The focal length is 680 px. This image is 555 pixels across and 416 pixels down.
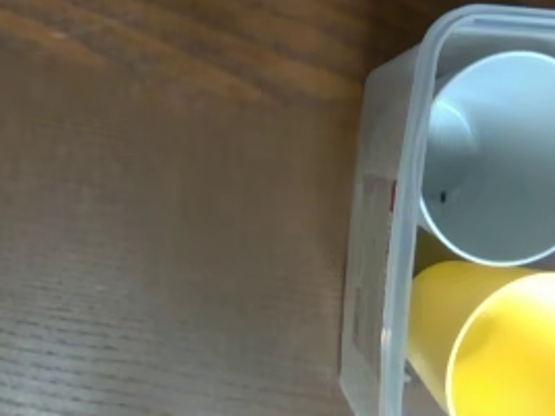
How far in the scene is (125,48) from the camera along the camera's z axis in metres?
0.299

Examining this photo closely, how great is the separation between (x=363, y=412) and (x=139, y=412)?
4.19 inches

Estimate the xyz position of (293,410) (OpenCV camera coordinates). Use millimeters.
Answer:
(7, 101, 333)

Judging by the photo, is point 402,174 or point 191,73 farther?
point 191,73

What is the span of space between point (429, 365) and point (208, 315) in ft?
0.364

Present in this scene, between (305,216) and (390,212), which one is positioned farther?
(305,216)

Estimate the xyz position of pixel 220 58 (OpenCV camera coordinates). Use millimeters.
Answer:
(-26, -68, 308)

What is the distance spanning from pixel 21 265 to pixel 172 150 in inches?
3.38

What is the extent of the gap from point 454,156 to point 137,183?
0.150 metres

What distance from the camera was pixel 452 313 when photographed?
0.257 metres

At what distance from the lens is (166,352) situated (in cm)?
31.8

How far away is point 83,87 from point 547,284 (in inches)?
8.25

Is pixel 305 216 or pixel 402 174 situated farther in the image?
pixel 305 216

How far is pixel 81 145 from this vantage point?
0.984 feet

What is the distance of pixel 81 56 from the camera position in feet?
0.971

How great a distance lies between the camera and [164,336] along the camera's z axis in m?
0.317

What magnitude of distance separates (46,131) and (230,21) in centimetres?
9.6

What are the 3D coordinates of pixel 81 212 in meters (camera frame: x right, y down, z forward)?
(-0.089, 0.002, 0.303)

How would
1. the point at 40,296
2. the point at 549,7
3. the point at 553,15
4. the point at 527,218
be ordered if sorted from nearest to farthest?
1. the point at 553,15
2. the point at 527,218
3. the point at 40,296
4. the point at 549,7

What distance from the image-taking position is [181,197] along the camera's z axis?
1.021 ft

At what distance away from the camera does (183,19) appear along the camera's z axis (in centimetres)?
30.3

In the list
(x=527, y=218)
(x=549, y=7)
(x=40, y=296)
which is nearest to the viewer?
(x=527, y=218)

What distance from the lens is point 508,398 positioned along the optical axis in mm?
286
